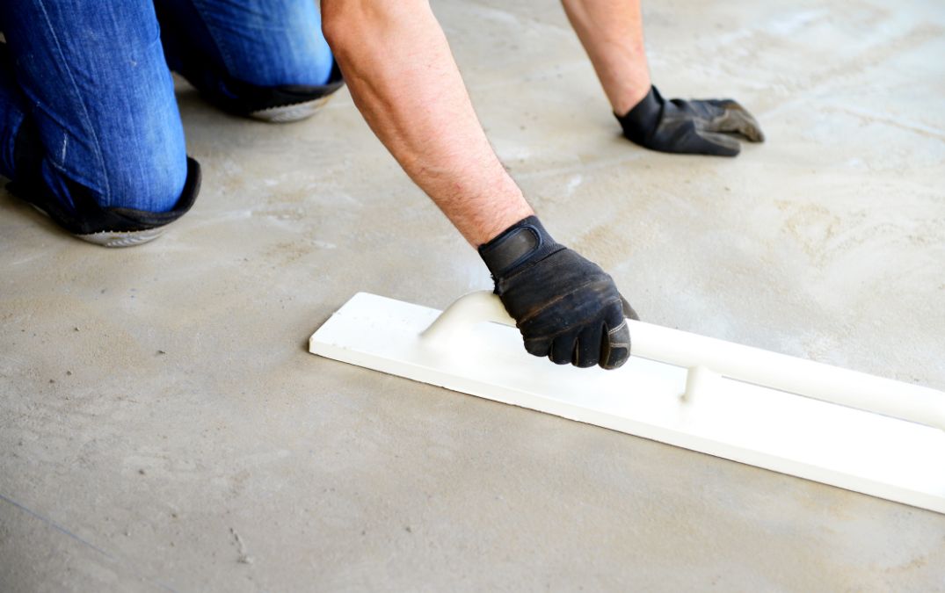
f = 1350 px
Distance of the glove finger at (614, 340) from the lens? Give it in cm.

129

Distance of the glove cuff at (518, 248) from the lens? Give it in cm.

130

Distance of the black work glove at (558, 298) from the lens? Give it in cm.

128

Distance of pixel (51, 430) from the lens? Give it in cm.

130

